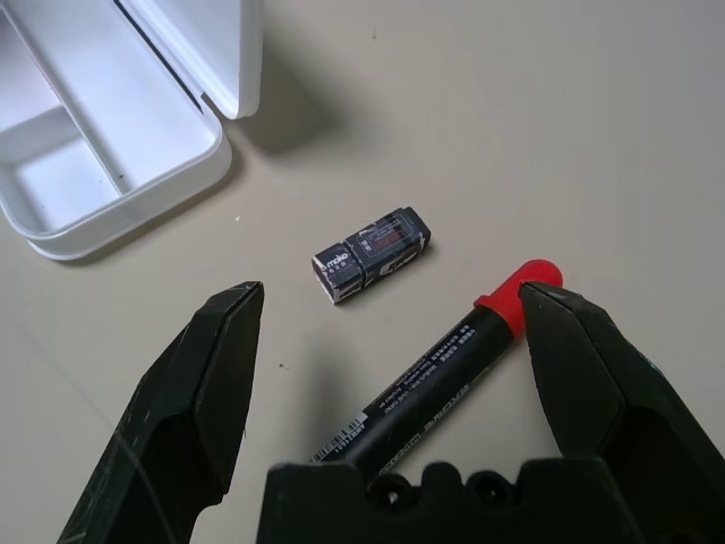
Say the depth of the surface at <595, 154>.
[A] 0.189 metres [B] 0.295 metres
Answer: A
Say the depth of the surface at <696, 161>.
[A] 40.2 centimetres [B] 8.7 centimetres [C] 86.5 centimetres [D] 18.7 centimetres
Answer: D
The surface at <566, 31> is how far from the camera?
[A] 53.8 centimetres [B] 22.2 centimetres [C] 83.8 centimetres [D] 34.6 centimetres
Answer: B
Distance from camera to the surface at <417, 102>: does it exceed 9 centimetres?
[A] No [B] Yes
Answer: B
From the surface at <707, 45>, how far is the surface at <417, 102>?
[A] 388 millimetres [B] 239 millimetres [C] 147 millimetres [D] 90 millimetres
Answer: C
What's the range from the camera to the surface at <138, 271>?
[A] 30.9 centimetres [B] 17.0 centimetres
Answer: B
